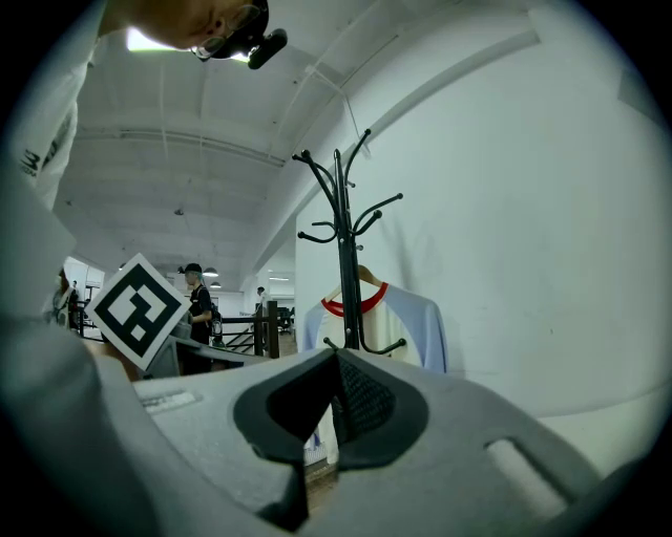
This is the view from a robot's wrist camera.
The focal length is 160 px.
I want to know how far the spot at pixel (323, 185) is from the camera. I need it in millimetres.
395 mm
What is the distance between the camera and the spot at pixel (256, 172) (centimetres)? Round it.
261 cm
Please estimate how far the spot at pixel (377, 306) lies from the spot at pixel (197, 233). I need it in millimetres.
5698 mm
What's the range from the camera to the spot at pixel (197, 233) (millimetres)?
3897 mm
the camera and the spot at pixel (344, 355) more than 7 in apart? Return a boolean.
False
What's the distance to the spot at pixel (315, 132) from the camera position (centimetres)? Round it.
156 cm
